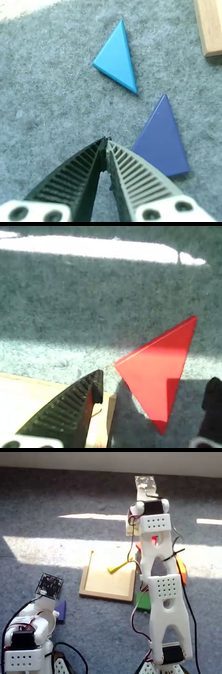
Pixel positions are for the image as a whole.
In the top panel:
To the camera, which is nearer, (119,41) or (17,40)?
(119,41)

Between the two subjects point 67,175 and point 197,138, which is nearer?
point 67,175

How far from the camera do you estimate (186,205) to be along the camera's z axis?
0.240 feet

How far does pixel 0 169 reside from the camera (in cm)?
15.3

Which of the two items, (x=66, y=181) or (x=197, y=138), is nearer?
(x=66, y=181)

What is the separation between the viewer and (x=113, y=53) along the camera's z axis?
0.422 ft

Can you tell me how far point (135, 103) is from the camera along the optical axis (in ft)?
0.44

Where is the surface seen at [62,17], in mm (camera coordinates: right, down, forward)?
(-34, -66, 148)

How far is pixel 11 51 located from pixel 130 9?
0.296 ft

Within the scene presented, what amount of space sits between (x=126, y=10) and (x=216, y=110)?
0.281 ft

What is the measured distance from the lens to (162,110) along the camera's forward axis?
0.393 ft

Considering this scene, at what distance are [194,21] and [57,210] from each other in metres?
0.13

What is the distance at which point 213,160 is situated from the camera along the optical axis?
120 mm

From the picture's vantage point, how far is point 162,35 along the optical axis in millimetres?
131

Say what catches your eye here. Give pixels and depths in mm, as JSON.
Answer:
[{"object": "dark blue triangle", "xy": [161, 138], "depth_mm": 119}, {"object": "light blue triangle", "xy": [116, 57], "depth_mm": 128}]

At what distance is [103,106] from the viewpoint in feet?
0.45

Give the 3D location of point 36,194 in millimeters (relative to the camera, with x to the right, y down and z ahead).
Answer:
(-28, 32, 82)

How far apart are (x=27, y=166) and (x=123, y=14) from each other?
0.12 m
